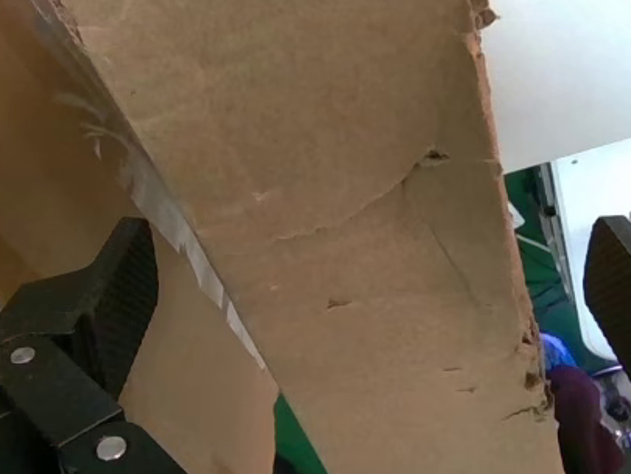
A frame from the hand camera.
Between point (331,58) and point (0,74), how far is it, in centimeters?
14.0 cm
Point (209,339) from point (218,449), distance, in centimeters?
4.4 cm
How far away from the viewer does point (111,123) sit, in centimeters?
24.3 cm
